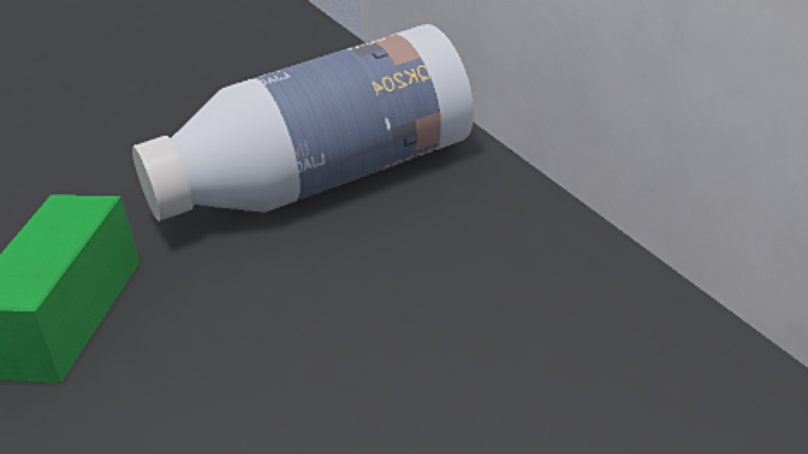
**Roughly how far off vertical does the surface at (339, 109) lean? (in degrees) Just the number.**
36

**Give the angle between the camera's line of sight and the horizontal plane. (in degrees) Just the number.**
34

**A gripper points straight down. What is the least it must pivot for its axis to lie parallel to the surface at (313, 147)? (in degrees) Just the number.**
12

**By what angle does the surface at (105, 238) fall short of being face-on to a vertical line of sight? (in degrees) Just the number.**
90

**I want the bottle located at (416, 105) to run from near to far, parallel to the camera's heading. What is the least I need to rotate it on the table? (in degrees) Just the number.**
66

